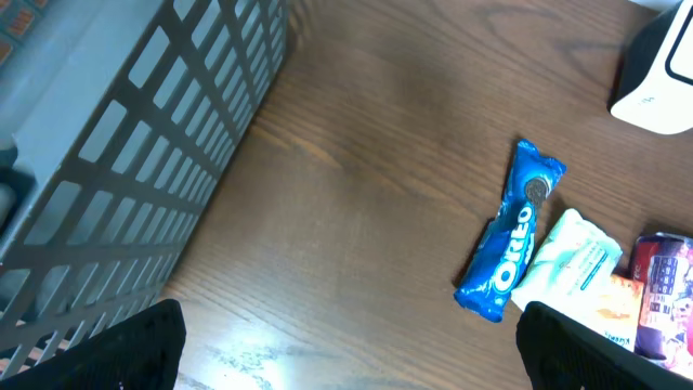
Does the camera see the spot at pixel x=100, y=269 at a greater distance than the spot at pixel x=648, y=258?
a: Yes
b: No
b
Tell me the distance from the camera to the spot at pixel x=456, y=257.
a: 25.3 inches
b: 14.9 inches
b
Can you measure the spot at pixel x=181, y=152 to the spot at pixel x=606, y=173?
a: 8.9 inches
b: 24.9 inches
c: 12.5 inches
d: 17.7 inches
d
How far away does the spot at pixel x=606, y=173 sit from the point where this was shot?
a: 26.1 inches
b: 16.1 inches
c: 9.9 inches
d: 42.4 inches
b
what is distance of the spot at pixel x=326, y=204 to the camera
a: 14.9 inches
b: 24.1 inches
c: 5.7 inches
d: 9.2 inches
a
